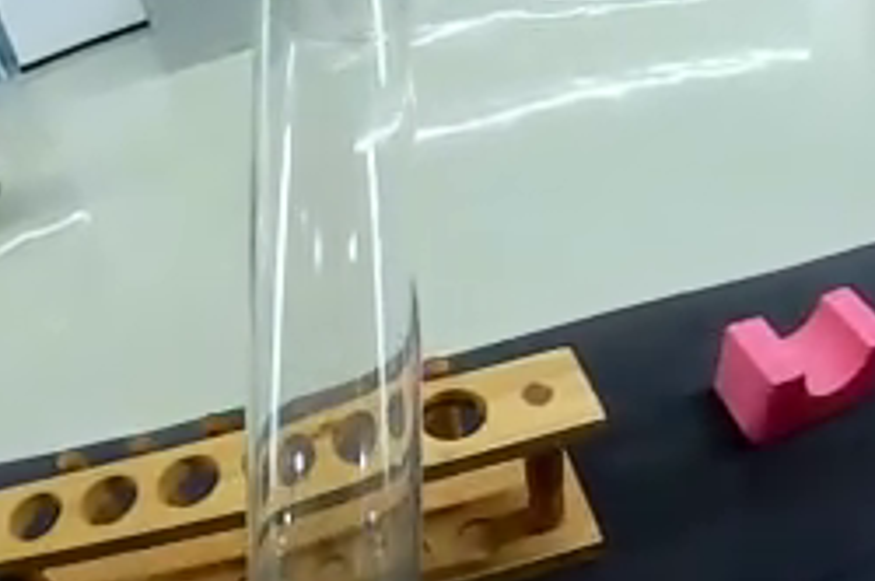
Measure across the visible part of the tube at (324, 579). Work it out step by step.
True span ~ 2.5 cm
Edges: (250, 579), (418, 579)
Apparent span = 418 - 250 = 168 px
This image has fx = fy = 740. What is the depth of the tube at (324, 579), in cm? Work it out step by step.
Distance from the camera = focal length * true span / apparent span = 740 * 2.5 / 168 = 11.0 cm
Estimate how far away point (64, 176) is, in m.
2.81
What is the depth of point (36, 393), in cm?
177.9
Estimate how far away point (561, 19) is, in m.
3.00
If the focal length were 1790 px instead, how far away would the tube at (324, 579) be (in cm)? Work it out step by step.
Distance from the camera = focal length * true span / apparent span = 1790 * 2.5 / 168 = 26.6 cm
